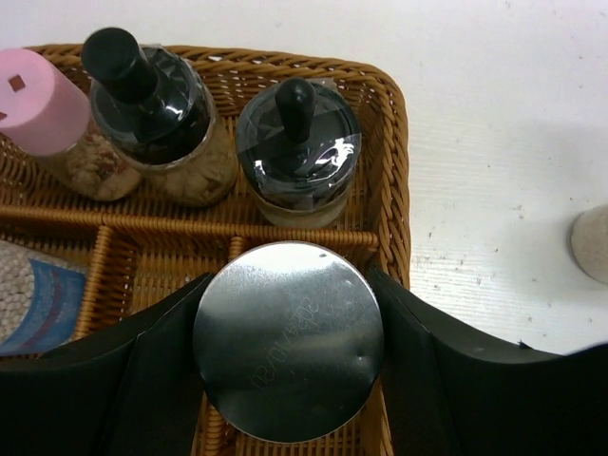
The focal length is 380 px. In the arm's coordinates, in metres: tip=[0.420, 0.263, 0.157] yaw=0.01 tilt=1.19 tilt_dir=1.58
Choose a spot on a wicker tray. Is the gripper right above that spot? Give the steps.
Wicker tray: pixel (144, 244)
Going straight down, the gripper lands at: (293, 279)
Gap right in the picture ≈ -0.111 m
Gap up in the picture ≈ 0.047 m
Picture right, in the arm's axes = (cos(yaw), sin(yaw)) = (cos(0.01), sin(0.01)) = (1.000, 0.010)
Picture up, in the arm's axes = (-sin(yaw), cos(yaw)) = (-0.010, 1.000)
Move = gap right · picture right + gap up · picture up = -0.111 · (1.000, 0.010) + 0.047 · (-0.010, 1.000) = (-0.111, 0.046) m
Goal = tip + move = (0.420, 0.263) + (-0.111, 0.046) = (0.309, 0.309) m
Distance to move = √((-0.111)² + 0.046²) = 0.120 m
Lined up (within 0.02 m)? 0.120 ≥ 0.02, so no
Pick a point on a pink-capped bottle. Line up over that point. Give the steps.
Pink-capped bottle: pixel (45, 111)
Going straight down, the gripper lands at: (293, 279)
Gap right in the picture ≈ -0.126 m
Gap up in the picture ≈ 0.090 m
Picture right, in the arm's axes = (cos(yaw), sin(yaw)) = (cos(0.01), sin(0.01)) = (1.000, 0.010)
Picture up, in the arm's axes = (-sin(yaw), cos(yaw)) = (-0.010, 1.000)
Move = gap right · picture right + gap up · picture up = -0.126 · (1.000, 0.010) + 0.090 · (-0.010, 1.000) = (-0.127, 0.089) m
Goal = tip + move = (0.420, 0.263) + (-0.127, 0.089) = (0.293, 0.352) m
Distance to move = √((-0.127)² + 0.089²) = 0.155 m
Lined up to begin with (within 0.02 m)? 0.155 ≥ 0.02, so no
